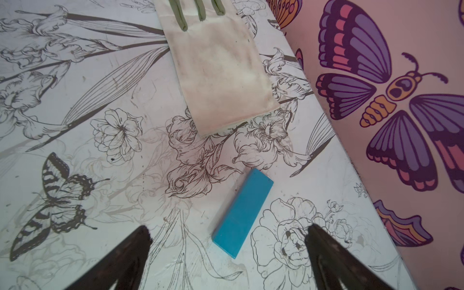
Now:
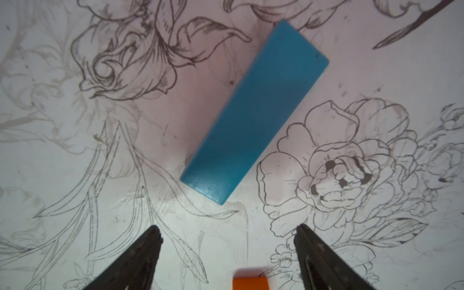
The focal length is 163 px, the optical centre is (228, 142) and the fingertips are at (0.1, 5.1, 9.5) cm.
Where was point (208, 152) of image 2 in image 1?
[228, 223]
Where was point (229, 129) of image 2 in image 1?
[238, 210]
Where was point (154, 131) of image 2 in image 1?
[197, 215]
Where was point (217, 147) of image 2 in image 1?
[232, 219]
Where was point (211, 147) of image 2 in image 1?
[230, 219]
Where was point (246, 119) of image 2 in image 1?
[245, 205]
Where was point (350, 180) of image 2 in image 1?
[301, 243]
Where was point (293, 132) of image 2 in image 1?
[266, 214]
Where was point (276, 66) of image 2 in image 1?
[255, 183]
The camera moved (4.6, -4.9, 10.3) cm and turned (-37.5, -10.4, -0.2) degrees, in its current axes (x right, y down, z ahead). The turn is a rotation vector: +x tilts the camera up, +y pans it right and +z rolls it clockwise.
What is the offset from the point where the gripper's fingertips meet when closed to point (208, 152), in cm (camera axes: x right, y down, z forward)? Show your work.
Match in image 1: (228, 223)
Lens distortion: small
With the camera's turn undone = (228, 223) rotated by (37.5, 10.4, 0.2) degrees = (258, 110)
Parallax in x = 258 - 208 = 50 px
Pixels from centre = 258 - 228 = 30 px
Depth = (focal length * move right - pixels from centre * move ahead) / parallax = (163 * 4.6 - 30 * 10.3) / 50 = (749.8 - 309) / 50 = 440.8 / 50 = 8.8 cm
Right of the camera = (x - centre x) * depth / focal length = (208 - 228) * 8.8 / 163 = -1.1 cm
Down from the camera = (y - centre y) * depth / focal length = (152 - 142) * 8.8 / 163 = 0.5 cm
From the fingertips = (right, down, depth) - fingertips = (-1.1, 0.5, 8.8) - (0.1, 5.1, 9.5) = (-1.2, -4.6, -0.7) cm
Is that point where the fingertips would close? no
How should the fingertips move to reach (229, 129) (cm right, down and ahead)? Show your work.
Match in image 1: (238, 210)
Lens distortion: small
With the camera's turn undone = (238, 210) rotated by (37.5, 10.4, 0.2) degrees = (268, 99)
Parallax in x = 268 - 229 = 39 px
Pixels from centre = 268 - 228 = 40 px
Depth = (focal length * move right - pixels from centre * move ahead) / parallax = (163 * 4.6 - 40 * 10.3) / 39 = (749.8 - 412) / 39 = 337.8 / 39 = 8.7 cm
Right of the camera = (x - centre x) * depth / focal length = (229 - 228) * 8.7 / 163 = 0.1 cm
Down from the camera = (y - centre y) * depth / focal length = (129 - 142) * 8.7 / 163 = -0.7 cm
From the fingertips = (right, down, depth) - fingertips = (0.1, -0.7, 8.7) - (0.1, 5.1, 9.5) = (0.0, -5.8, -0.8) cm
Is that point where the fingertips would close? no
